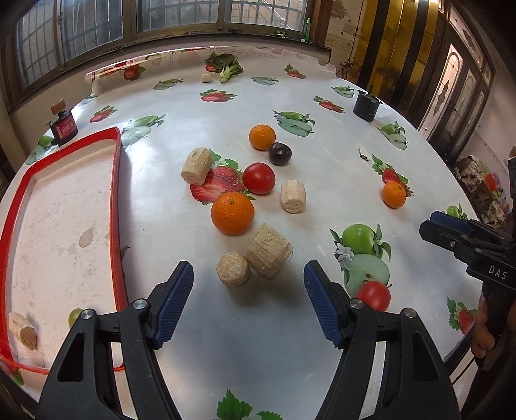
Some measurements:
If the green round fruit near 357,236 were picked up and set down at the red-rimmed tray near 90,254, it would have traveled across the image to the left.
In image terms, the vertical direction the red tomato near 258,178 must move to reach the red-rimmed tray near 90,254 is down.
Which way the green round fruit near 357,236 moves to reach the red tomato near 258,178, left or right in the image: left.
